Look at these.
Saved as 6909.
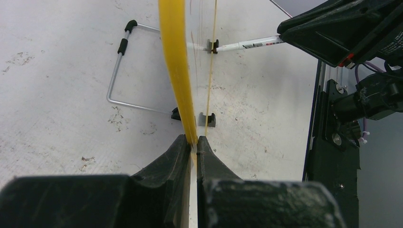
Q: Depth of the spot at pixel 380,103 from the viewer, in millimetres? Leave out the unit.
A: 401
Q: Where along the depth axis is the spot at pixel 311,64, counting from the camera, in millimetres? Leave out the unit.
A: 554
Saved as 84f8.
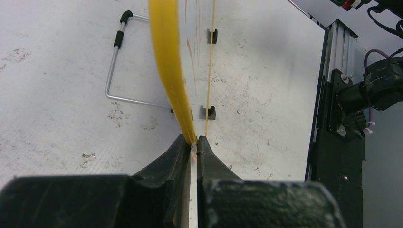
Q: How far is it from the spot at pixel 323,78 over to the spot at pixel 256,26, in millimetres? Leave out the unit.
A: 215
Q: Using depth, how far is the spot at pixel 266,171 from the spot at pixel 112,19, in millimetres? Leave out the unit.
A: 363
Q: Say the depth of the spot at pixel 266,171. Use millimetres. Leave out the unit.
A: 359
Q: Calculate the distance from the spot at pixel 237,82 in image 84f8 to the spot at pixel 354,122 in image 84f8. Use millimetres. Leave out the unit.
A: 325
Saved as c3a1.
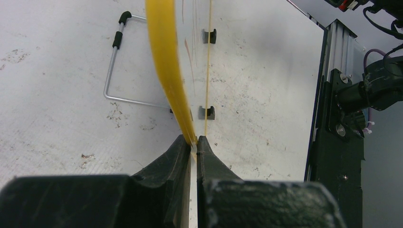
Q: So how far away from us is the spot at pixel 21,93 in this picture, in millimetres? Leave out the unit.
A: 251
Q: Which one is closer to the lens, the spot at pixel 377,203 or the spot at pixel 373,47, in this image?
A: spot at pixel 377,203
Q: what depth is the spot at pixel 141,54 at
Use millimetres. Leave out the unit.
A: 333
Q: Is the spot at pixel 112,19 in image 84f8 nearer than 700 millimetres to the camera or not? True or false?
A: True
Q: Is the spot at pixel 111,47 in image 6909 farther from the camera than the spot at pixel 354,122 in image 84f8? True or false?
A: False
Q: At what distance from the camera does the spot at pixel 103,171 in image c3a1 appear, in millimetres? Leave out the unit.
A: 260
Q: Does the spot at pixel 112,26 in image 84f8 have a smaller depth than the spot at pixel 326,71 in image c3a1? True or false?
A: True
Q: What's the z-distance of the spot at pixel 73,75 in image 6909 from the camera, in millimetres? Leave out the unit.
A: 286
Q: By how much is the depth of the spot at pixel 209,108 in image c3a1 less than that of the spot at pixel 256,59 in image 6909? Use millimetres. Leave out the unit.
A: 113
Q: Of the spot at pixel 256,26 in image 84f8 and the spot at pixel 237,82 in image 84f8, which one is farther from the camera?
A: spot at pixel 256,26 in image 84f8
